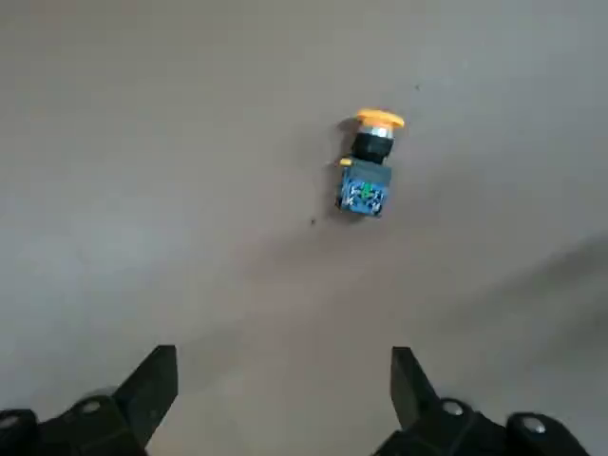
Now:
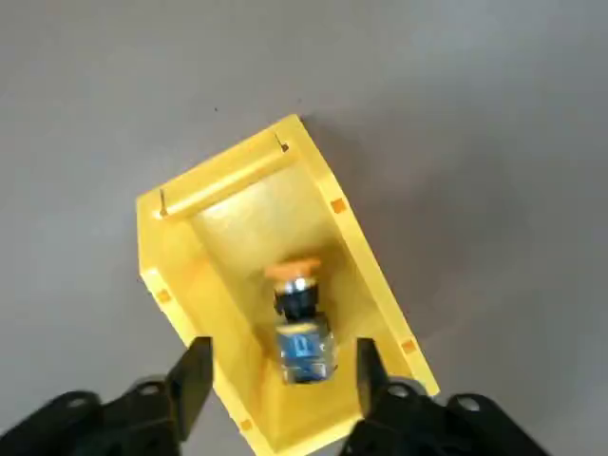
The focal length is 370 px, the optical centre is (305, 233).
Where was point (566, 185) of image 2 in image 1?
out of view
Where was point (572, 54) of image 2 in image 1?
[297, 398]
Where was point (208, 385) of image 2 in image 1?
on the gripper
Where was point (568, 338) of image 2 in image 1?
out of view
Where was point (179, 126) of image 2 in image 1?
out of view
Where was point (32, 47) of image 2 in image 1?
out of view
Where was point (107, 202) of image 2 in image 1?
out of view
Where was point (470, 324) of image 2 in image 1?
out of view
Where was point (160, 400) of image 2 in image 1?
on the gripper
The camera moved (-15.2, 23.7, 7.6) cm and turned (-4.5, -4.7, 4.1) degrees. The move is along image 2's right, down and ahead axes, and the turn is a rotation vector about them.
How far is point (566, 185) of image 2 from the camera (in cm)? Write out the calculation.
In image 1: out of view, so can't triangulate
Depth ≈ 26.5 cm
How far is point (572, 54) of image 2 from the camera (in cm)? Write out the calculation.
In image 1: (297, 398)
Lens distortion: small
Corrected for the turn = (297, 398) rotated by (4.5, 4.7, -4.1) degrees = (338, 364)
Shift in y = 364 - 54 = 310 px
Pixels from centre = 364 - 233 = 131 px
Depth = (focal length · move down - pixels from centre · move ahead) / shift = (370 · 23.7 - 131 · 7.6) / 310 = (8769 - 995.6) / 310 = 7773.4 / 310 = 25.1 cm
